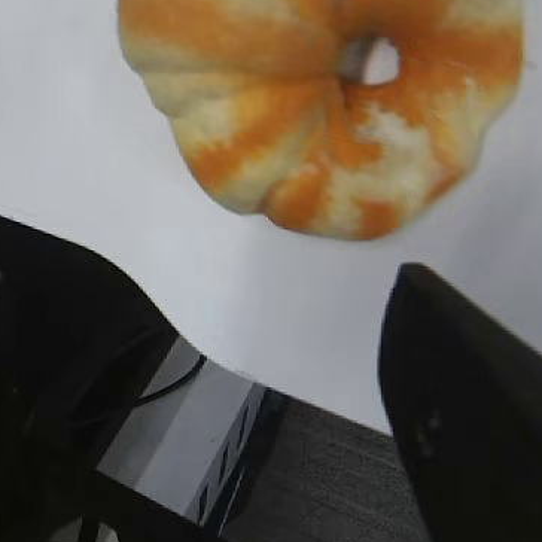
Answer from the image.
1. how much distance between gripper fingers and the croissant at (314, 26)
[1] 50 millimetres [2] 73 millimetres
[2]
